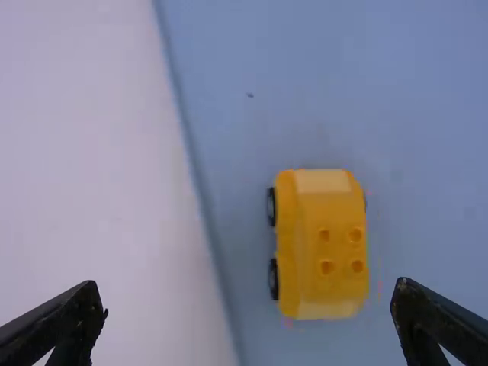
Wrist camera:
> Give the along-axis distance from the fingertip plane to the blue tray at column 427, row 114. Give it in cm.
16.5 cm
> How far left or right should I steer the arm to line up with the blue tray? Give it in cm.
right by 14.2 cm
> How far laterally do the gripper fingers have to travel to be aligned with the yellow taxi? Give it in cm.
right by 4.5 cm
> In the end effector frame, what up/down move lines me up with the blue tray? Give it in cm.
up by 2.2 cm
> Tell me how much farther the gripper must advance to line up with the yellow taxi. Give it in cm.
5.9 cm
